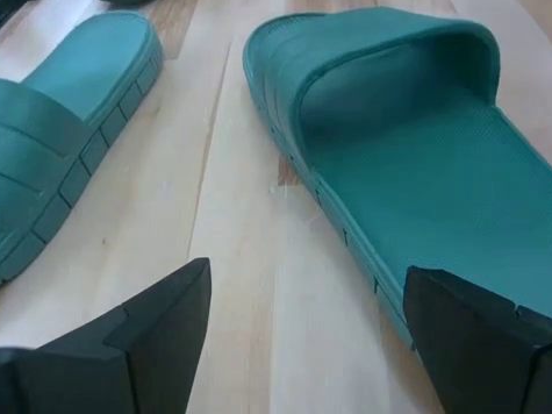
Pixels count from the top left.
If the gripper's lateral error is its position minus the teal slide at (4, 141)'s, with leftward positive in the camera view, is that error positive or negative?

negative

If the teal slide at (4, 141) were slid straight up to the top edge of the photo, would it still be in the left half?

yes

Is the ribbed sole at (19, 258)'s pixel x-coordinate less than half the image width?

yes

